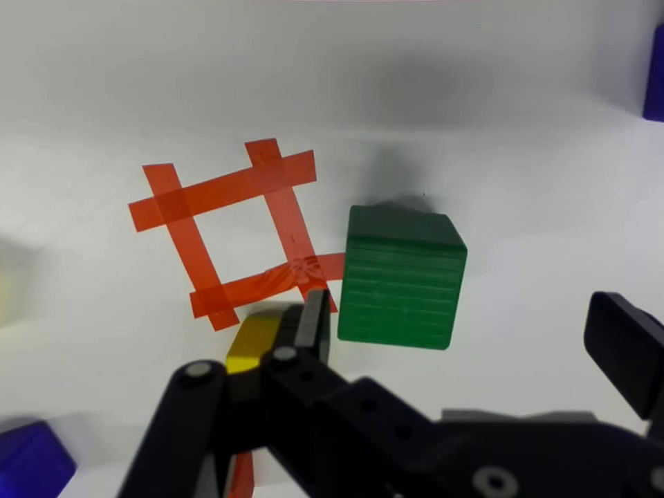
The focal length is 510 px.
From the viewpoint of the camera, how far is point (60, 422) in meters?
0.373

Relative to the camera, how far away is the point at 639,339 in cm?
13.0

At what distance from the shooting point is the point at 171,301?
1.089ft

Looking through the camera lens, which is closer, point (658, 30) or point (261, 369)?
point (261, 369)

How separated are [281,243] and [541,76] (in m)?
0.175

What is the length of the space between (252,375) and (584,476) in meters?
0.072

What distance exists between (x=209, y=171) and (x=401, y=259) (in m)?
0.144

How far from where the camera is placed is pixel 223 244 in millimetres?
315

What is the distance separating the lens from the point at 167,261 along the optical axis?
12.69 inches

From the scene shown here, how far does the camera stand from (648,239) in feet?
0.958

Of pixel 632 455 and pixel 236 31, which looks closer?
pixel 632 455

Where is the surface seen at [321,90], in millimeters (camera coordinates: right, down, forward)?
(-5, -87, 279)

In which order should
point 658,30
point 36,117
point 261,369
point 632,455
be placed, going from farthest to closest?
point 36,117 > point 658,30 > point 261,369 > point 632,455

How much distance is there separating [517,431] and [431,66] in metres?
0.220

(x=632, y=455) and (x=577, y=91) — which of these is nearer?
(x=632, y=455)

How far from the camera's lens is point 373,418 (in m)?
0.090

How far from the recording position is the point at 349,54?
10.69 inches

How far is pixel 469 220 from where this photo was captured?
0.976 feet

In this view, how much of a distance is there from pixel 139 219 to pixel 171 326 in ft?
0.241

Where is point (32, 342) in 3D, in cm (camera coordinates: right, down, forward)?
(-19.6, 6.1, 35.1)

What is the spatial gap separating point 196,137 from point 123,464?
25.1 centimetres

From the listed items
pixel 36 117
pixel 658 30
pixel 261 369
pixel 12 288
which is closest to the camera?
pixel 261 369

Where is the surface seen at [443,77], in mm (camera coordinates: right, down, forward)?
(60, -93, 271)
